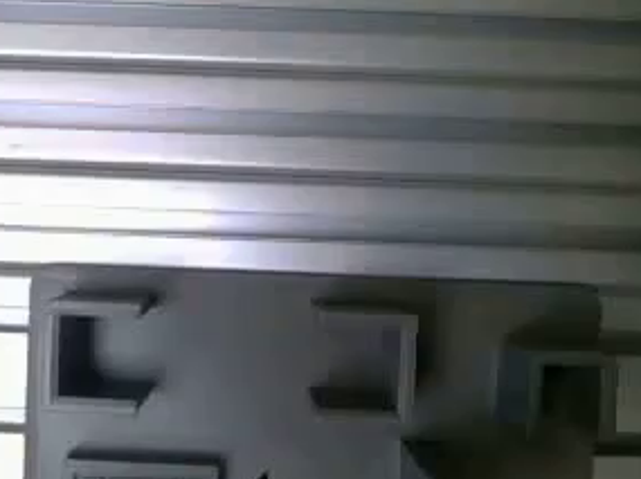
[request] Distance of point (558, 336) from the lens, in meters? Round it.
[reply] 0.35 meters
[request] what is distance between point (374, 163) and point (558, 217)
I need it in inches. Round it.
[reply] 3 inches
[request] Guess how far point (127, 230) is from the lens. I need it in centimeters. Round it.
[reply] 34 centimeters
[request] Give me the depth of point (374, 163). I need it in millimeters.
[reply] 346 millimeters
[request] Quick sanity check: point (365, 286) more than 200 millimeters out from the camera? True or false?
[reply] true
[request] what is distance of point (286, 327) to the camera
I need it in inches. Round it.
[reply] 13 inches
